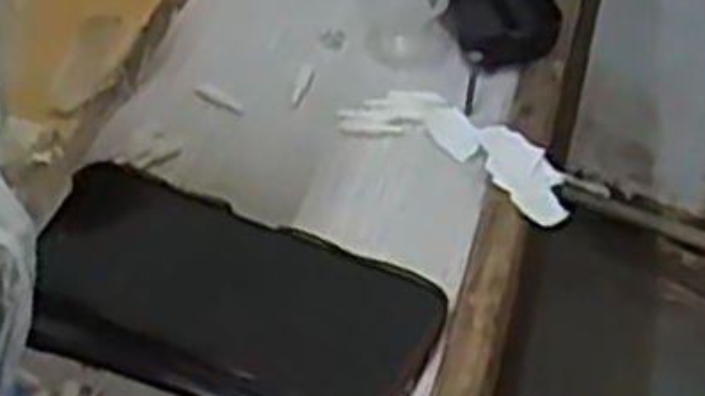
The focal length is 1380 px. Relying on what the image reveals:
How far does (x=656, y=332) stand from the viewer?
1629 millimetres

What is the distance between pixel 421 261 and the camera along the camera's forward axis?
1.810 feet

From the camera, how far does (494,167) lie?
609 millimetres

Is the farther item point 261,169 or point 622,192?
point 622,192

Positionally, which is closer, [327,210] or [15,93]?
[15,93]

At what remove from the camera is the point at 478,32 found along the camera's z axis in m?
0.702

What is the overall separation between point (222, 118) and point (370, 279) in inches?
5.25

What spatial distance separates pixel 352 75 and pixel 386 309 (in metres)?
0.164

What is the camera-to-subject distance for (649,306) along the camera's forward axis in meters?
1.707

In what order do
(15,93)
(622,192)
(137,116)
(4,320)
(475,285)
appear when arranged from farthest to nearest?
(622,192) → (137,116) → (475,285) → (15,93) → (4,320)

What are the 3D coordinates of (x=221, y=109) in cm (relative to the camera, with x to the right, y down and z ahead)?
(-6.2, -4.2, 64.5)

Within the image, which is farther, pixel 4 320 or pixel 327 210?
pixel 327 210

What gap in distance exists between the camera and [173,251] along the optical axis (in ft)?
1.782

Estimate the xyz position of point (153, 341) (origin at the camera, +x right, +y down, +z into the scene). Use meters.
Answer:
(-0.074, 0.053, 0.514)

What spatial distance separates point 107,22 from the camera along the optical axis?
40.7 centimetres

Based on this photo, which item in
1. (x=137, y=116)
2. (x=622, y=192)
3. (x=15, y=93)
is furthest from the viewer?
(x=622, y=192)

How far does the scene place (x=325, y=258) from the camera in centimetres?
55.4

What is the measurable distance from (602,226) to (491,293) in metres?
1.255

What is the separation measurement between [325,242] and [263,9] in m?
0.188

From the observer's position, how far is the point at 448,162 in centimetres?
61.9

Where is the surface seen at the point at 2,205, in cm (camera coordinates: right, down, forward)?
(-8.0, 0.2, 31.4)

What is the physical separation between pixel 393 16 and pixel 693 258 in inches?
43.11

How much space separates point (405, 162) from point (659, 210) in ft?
3.777
